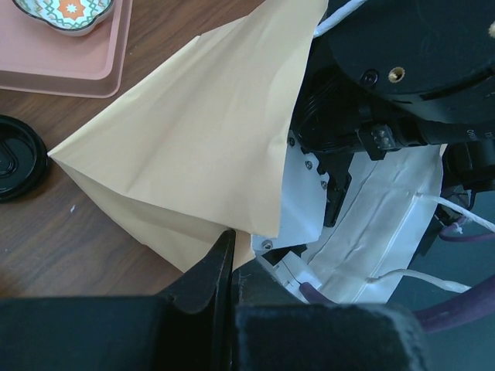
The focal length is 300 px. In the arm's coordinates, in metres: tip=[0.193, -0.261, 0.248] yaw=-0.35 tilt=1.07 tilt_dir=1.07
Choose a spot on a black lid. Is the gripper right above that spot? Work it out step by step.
Black lid: pixel (23, 150)
Where the gripper would land: (192, 245)
Error right in the picture ~ -0.185 m
Error up in the picture ~ 0.099 m
Picture right, in the arm's axes = (cos(yaw), sin(yaw)) = (cos(-0.35), sin(-0.35)) = (0.939, -0.343)
Picture up, in the arm's axes = (-sin(yaw), cos(yaw)) = (0.343, 0.939)
Move = error right * picture right + error up * picture up = -0.185 * (0.939, -0.343) + 0.099 * (0.343, 0.939) = (-0.140, 0.156) m
New position = tip + move = (0.193, -0.261) + (-0.140, 0.156) = (0.053, -0.105) m
Length of the move = sqrt((-0.140)**2 + 0.156**2) = 0.210 m
Lined up (within 0.02 m)? 0.210 >= 0.02, so no
